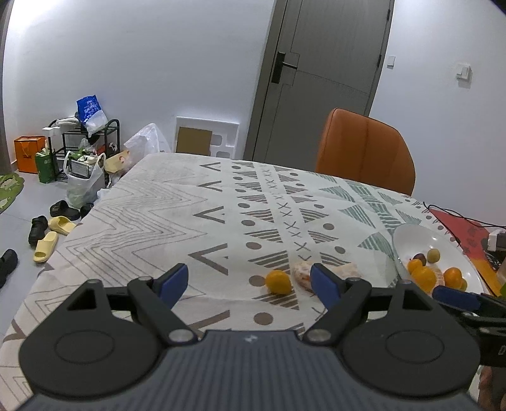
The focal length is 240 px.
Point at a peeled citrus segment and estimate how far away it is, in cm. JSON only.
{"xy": [302, 274], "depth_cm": 24.6}
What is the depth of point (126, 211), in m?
0.288
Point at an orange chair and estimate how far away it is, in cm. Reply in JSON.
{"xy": [364, 149], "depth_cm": 78.4}
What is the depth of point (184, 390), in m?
0.038
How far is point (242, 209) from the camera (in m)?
0.344
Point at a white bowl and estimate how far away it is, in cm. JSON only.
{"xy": [411, 236], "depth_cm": 33.1}
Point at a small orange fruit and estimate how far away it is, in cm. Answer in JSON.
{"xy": [278, 281], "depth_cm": 22.6}
